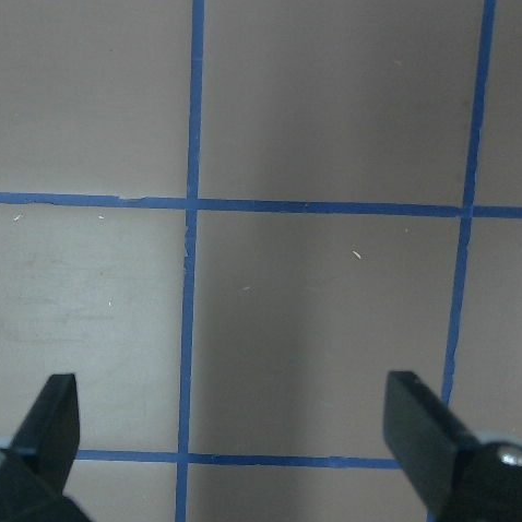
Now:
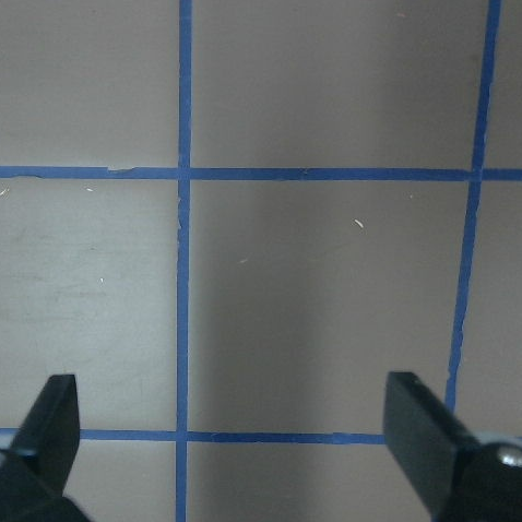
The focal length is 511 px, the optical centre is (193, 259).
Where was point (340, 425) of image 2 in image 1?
[336, 449]
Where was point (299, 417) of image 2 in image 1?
[297, 441]
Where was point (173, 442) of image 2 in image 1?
[174, 464]
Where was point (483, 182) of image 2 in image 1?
[473, 219]
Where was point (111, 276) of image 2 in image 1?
[119, 300]
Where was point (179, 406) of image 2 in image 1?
[181, 428]
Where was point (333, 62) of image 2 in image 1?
[334, 104]
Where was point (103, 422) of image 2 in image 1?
[105, 442]
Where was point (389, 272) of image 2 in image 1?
[385, 301]
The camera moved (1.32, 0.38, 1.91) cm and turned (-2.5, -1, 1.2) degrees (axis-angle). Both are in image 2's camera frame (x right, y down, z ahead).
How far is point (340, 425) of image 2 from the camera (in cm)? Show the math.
Match in image 1: (336, 449)
Lens distortion: small
Corrected for the turn = (336, 449) rotated by (2.5, 1, -1.2) degrees = (347, 422)
Shift in x = 347 − 340 = 7 px, too small to triangulate
Estimated depth ≈ 46.7 cm
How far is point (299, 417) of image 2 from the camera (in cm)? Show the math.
Match in image 1: (297, 441)
Lens distortion: small
Corrected for the turn = (297, 441) rotated by (2.5, 1, -1.2) degrees = (308, 415)
Shift in x = 308 − 299 = 9 px, too small to triangulate
Estimated depth ≈ 46.7 cm
